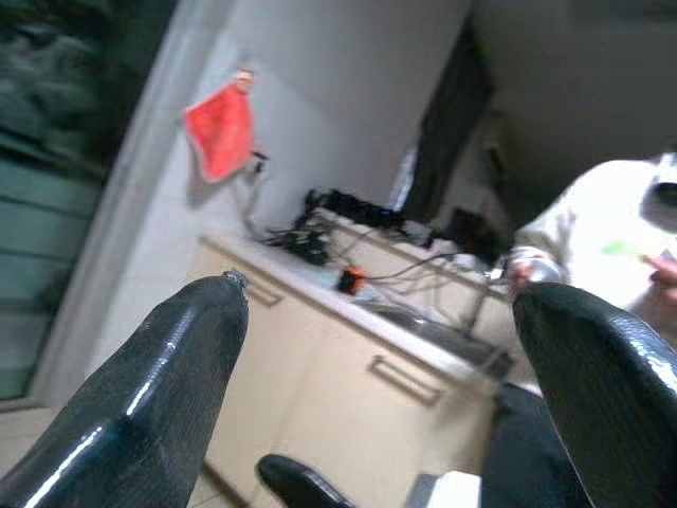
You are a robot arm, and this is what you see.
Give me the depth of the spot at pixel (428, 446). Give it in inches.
Around 39.1 inches
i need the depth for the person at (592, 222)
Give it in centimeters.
Around 91.3 centimeters
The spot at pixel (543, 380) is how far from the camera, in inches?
Around 3.4 inches
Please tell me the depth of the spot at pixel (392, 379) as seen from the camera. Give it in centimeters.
Around 104.0 centimeters
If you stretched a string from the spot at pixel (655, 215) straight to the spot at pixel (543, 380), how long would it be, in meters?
Around 0.996 meters
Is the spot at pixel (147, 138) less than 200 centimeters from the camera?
Yes
